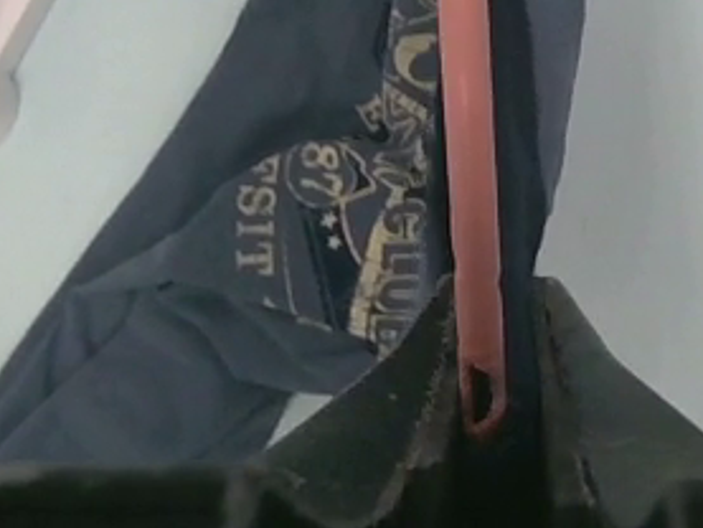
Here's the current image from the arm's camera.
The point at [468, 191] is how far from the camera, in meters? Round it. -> 0.11 m.
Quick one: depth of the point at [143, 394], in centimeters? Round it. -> 49 cm.
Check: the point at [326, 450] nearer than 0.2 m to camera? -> Yep.
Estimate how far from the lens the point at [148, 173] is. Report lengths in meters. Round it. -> 0.55 m.
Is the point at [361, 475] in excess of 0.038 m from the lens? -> Yep.
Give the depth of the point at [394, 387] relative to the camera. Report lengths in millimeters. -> 100 mm.
